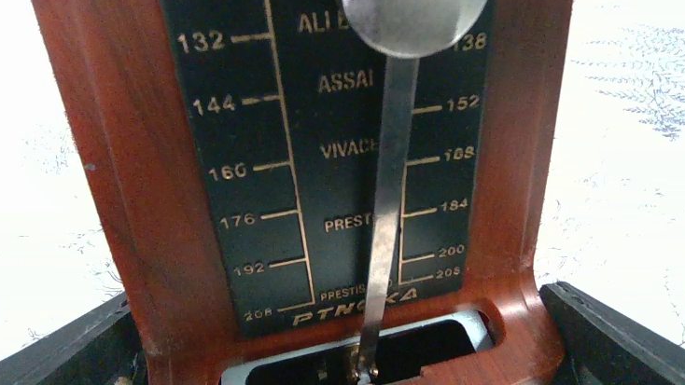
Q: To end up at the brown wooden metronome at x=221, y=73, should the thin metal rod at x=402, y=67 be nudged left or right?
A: left
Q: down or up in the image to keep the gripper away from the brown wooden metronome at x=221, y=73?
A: down
